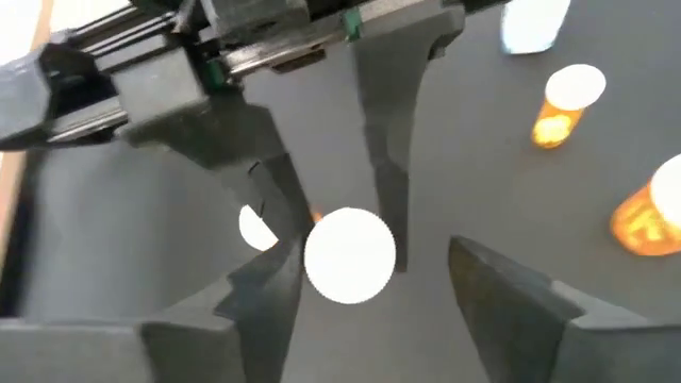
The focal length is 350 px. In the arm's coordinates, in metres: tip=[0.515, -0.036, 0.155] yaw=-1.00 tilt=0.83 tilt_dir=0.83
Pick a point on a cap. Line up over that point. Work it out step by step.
Cap: pixel (351, 255)
Spot straight below the gripper: (375, 255)
Offset right in the image ≈ -0.005 m
Offset up in the image ≈ -0.002 m
Image right, in the arm's axes = (cos(yaw), sin(yaw)) = (cos(-1.00), sin(-1.00)) = (0.540, -0.841)
Image up, in the arm's axes = (-sin(yaw), cos(yaw)) = (0.841, 0.540)
Move = offset right × image right + offset up × image up = -0.005 × (0.540, -0.841) + (-0.002) × (0.841, 0.540) = (-0.004, 0.003) m
Goal = tip + move = (0.515, -0.036) + (-0.004, 0.003) = (0.511, -0.033) m
Length of the move = √((-0.004)² + 0.003²) = 0.005 m
Lined up to begin with (within 0.02 m)? 0.005 < 0.02, so yes
